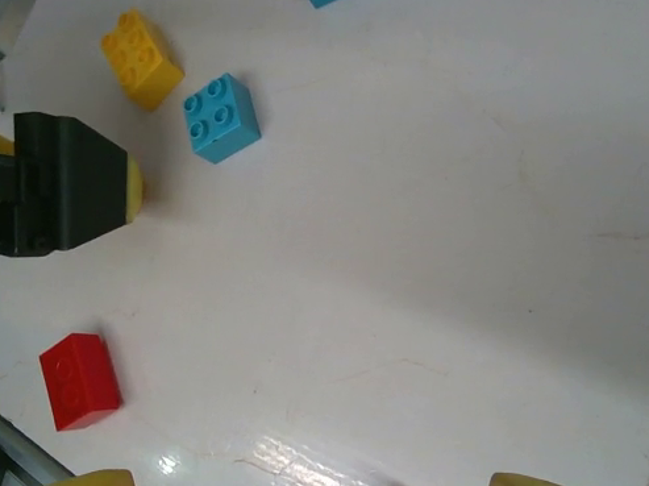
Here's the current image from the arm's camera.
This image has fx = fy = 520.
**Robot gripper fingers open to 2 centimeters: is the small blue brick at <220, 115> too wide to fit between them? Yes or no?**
Yes

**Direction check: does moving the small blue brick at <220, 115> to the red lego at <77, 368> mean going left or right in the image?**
Left

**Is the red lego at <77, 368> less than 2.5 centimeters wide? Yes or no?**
No

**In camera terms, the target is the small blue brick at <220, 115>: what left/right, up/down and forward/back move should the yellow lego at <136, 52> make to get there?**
Right by 5.4 centimeters; down by 5.0 centimeters; back by 3.4 centimeters

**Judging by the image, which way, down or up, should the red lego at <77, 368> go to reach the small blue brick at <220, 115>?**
Up

